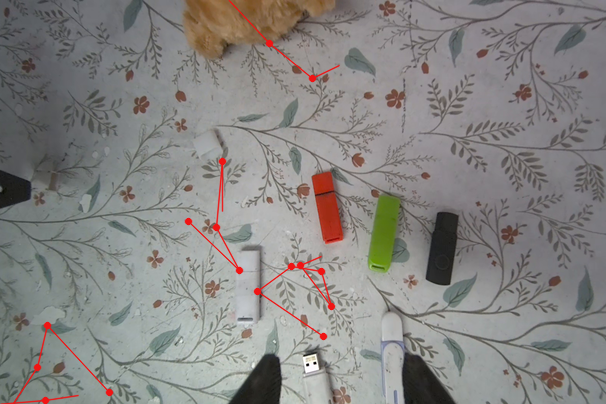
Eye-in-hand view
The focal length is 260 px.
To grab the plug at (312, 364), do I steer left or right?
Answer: left
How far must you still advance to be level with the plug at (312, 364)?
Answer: around 2.9 in
